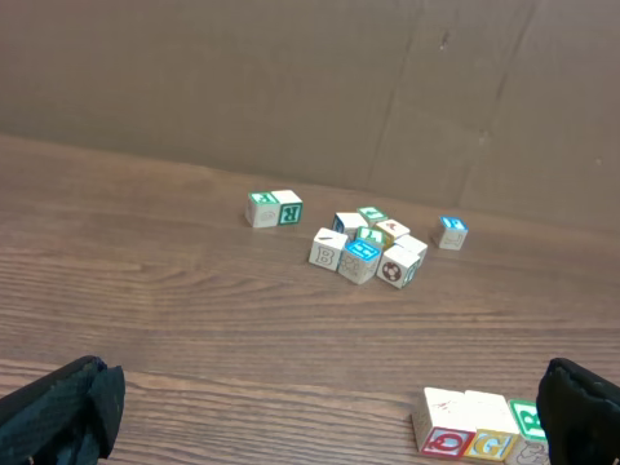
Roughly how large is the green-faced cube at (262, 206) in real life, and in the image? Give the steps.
Actual span ≈ 3.9 cm
Endpoints: (262, 193), (262, 226)
Span in pixels = 226 − 193 = 33 px
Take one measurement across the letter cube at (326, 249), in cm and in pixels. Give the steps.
Actual span ≈ 3.8 cm
Endpoints: (321, 265), (333, 231)
Span in pixels = √((333 − 321)² + (265 − 231)²) = 36 px
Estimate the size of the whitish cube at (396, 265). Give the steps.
Actual span ≈ 3.6 cm
Endpoints: (382, 258), (413, 274)
Span in pixels = √((413 − 382)² + (274 − 258)²) = 35 px
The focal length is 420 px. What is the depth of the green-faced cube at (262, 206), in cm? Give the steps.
Depth = focal length × actual span ÷ span in pixels = 420 × 3.9 ÷ 33 = 49.6 cm
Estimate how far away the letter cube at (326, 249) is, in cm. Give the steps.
Depth = focal length × actual span ÷ span in pixels = 420 × 3.8 ÷ 36 = 44.3 cm
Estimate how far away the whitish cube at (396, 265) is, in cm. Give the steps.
Depth = focal length × actual span ÷ span in pixels = 420 × 3.6 ÷ 35 = 43.2 cm
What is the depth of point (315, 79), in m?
0.566
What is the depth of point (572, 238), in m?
0.644
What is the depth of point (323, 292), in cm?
40.6
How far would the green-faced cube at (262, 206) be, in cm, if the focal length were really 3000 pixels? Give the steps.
Depth = focal length × actual span ÷ span in pixels = 3000 × 3.9 ÷ 33 = 354.5 cm
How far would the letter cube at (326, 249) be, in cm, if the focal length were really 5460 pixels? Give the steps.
Depth = focal length × actual span ÷ span in pixels = 5460 × 3.8 ÷ 36 = 576.3 cm
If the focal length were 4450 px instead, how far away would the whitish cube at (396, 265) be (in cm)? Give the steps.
Depth = focal length × actual span ÷ span in pixels = 4450 × 3.6 ÷ 35 = 457.7 cm
